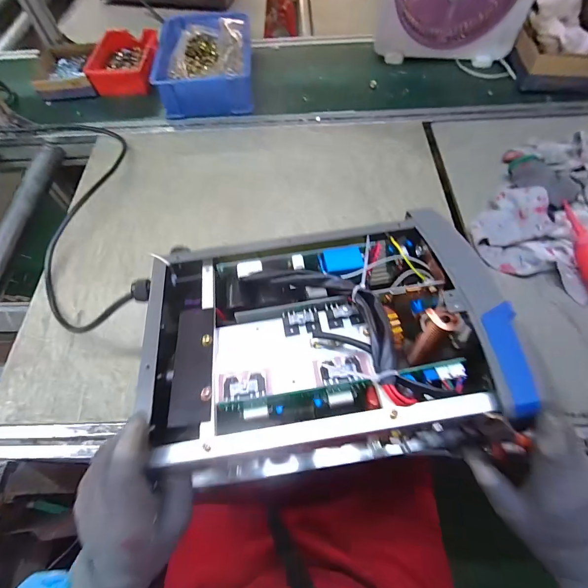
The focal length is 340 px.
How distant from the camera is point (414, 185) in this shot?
649 mm

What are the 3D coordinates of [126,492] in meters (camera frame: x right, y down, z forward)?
(-0.122, 0.144, 0.246)

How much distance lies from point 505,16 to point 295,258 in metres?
0.855

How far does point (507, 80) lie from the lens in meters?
0.837

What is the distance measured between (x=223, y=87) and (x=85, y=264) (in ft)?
1.545

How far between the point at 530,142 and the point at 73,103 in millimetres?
1050

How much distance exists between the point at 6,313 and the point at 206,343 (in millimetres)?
775

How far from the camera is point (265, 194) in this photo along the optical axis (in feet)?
2.128

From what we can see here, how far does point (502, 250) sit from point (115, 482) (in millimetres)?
603

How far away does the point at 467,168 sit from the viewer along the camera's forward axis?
67.8cm

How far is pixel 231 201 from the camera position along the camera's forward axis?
64.4cm

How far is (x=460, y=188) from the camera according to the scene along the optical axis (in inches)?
25.82

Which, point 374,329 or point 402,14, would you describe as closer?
point 374,329

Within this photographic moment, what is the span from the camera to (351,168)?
0.664 metres

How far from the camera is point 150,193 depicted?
0.642 m

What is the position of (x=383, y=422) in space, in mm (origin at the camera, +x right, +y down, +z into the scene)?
(75, 108, 284)

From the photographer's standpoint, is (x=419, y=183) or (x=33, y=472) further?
(x=419, y=183)

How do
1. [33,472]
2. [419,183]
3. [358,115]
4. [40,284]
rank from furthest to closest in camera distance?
[358,115] → [419,183] → [40,284] → [33,472]

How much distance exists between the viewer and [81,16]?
1094 mm

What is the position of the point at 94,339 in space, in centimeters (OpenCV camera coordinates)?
(-29.8, 6.8, 50.6)

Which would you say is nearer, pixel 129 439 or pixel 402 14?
pixel 129 439

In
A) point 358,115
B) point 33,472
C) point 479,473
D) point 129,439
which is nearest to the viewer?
point 129,439

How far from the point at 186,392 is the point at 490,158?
711 mm
